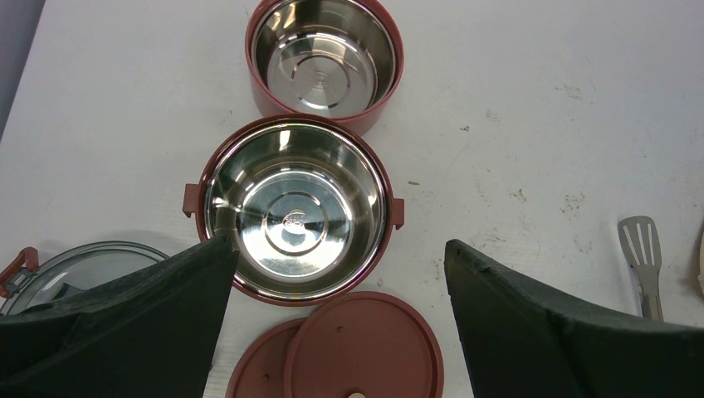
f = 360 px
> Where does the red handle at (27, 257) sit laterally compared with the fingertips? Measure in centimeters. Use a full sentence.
In the left-right direction, the red handle at (27, 257) is displaced from the claw by 25.1cm to the left.
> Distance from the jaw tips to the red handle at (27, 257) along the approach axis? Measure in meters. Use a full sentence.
The axial distance from the jaws to the red handle at (27, 257) is 0.060m.
